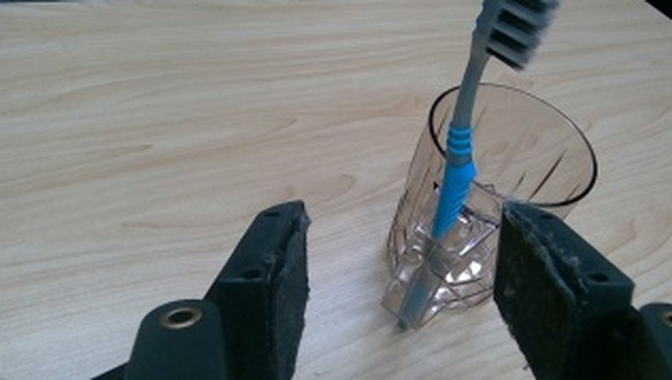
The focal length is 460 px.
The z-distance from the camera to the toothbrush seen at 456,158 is 6.2 inches.
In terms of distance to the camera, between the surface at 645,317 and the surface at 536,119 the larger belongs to the surface at 536,119.
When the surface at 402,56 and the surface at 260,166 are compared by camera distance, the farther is the surface at 402,56.
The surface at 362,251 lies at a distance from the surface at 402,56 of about 8.4 inches.
